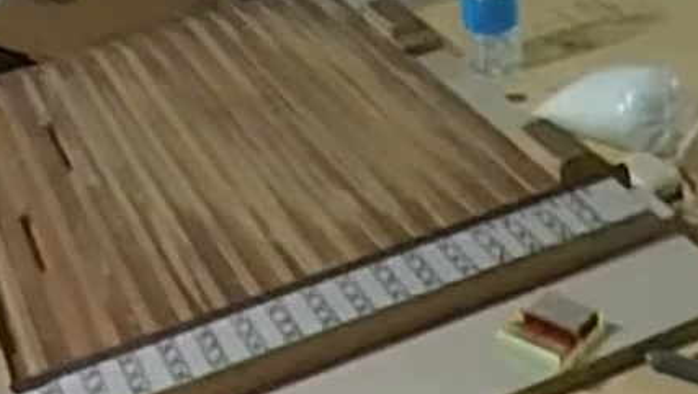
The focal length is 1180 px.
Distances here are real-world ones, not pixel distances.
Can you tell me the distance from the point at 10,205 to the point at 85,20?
1.379m

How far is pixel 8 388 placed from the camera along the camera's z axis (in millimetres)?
922

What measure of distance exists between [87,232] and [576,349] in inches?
18.74

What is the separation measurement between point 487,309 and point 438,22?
588 mm

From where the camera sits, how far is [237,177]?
117.6 cm

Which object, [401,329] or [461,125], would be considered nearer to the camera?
[401,329]

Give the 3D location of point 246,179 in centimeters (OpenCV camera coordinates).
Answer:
(-10.2, -1.8, 117.4)

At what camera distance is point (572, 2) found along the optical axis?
1504mm

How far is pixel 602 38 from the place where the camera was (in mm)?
1422

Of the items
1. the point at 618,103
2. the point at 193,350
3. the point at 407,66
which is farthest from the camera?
the point at 407,66

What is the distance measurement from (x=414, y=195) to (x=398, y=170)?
2.09 inches

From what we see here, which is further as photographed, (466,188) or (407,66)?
(407,66)

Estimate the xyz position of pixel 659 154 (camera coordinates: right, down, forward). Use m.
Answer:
(0.303, -0.041, 1.157)

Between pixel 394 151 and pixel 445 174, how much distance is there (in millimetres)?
76

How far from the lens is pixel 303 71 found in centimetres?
135.6

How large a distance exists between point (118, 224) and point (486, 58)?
0.494 metres

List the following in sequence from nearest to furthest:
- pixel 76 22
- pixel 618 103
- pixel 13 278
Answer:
pixel 13 278 → pixel 618 103 → pixel 76 22

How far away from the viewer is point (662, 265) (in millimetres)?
995

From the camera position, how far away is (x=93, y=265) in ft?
3.511

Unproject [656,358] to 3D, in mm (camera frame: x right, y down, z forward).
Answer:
(243, 128, 933)

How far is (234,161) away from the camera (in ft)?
3.960

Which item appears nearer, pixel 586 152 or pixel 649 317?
pixel 649 317

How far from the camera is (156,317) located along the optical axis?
99.8 cm
